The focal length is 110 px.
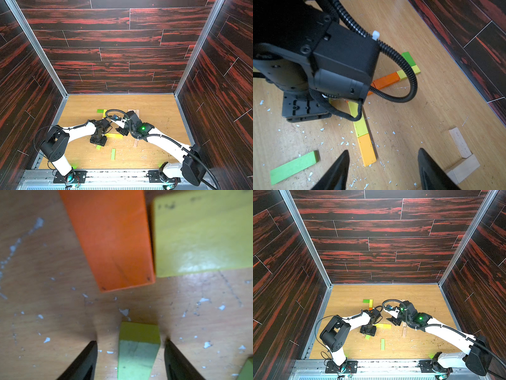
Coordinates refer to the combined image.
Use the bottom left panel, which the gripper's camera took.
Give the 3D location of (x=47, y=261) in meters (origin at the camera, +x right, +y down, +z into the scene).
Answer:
(-0.047, -0.013, 0.064)

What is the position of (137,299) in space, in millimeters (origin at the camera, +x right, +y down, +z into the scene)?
(8, 9, 72)

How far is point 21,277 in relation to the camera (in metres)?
0.072

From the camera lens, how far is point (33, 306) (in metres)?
0.083

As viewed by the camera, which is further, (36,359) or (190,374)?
(36,359)

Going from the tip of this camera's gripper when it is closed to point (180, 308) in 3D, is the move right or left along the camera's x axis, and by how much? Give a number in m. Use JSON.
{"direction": "right", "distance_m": 0.035}

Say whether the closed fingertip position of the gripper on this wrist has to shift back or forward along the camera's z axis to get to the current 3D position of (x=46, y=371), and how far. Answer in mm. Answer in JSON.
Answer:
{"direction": "forward", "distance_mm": 43}

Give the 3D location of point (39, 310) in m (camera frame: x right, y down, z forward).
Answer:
(-0.068, 0.018, 0.084)

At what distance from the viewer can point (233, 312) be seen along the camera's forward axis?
2.79 inches

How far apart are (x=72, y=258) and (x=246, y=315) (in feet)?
0.393

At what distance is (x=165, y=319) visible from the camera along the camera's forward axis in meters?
0.079

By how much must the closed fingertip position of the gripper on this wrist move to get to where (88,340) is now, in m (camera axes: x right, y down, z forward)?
(-0.037, -0.003, 0.004)

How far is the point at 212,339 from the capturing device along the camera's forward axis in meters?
0.085

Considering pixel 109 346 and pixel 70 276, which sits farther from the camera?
pixel 109 346

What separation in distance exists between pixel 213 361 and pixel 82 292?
134 millimetres

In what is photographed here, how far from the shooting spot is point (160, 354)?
10.1cm

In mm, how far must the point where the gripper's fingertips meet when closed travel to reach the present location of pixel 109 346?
19

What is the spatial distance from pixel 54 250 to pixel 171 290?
0.239 ft

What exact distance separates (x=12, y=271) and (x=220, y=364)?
187mm

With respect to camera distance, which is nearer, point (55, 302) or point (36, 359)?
point (55, 302)

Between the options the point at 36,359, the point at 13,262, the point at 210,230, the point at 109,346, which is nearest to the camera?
the point at 210,230

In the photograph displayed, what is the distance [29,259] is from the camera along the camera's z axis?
65 millimetres

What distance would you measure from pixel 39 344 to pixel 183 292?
14.0cm

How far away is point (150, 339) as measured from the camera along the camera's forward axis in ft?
0.238

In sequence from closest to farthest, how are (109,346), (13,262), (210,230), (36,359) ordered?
(210,230) → (13,262) → (109,346) → (36,359)

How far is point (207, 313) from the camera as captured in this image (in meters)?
0.073
